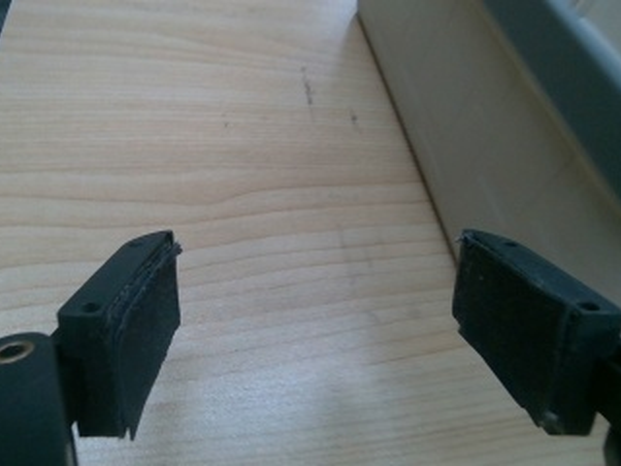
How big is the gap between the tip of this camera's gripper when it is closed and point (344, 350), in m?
0.045

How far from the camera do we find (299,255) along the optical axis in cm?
16.1

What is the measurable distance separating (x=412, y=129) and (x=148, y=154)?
0.391 ft

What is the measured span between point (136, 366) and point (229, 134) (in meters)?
0.134

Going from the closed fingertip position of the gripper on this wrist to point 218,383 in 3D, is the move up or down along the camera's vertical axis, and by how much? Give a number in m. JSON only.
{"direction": "down", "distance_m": 0.039}

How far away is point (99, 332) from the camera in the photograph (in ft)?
0.204

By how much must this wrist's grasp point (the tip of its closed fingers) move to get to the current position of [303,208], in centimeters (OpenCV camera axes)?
(-0.3, -1.7, 5.9)

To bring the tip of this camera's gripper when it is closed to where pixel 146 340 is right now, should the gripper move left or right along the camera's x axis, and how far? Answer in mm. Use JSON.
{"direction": "left", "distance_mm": 31}

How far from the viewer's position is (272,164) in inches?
7.22

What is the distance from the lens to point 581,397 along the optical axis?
75 mm

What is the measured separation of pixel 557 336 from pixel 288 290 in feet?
0.303

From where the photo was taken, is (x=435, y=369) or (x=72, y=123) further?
(x=72, y=123)

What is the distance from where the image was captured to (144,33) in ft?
0.708

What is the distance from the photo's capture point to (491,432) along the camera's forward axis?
0.456 feet

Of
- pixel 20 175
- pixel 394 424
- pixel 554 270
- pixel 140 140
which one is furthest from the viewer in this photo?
pixel 140 140

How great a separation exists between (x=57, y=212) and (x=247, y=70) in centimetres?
11.8

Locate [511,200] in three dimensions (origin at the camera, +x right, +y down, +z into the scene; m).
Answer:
(0.061, -0.010, 0.134)

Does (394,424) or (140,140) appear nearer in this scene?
(394,424)

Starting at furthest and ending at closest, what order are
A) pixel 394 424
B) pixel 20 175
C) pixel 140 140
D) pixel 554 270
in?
pixel 140 140, pixel 20 175, pixel 394 424, pixel 554 270

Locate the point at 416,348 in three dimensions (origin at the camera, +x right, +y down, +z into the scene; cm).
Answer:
(3.6, 4.0, 14.9)

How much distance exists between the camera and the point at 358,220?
17.6cm

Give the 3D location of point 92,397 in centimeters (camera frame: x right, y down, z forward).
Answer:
(-3.5, 2.7, 6.5)

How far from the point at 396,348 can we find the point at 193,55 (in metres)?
0.173

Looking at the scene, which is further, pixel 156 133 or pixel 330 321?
pixel 156 133

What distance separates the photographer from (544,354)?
0.077m

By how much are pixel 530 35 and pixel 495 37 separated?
2.0cm

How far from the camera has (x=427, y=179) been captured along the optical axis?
0.187m
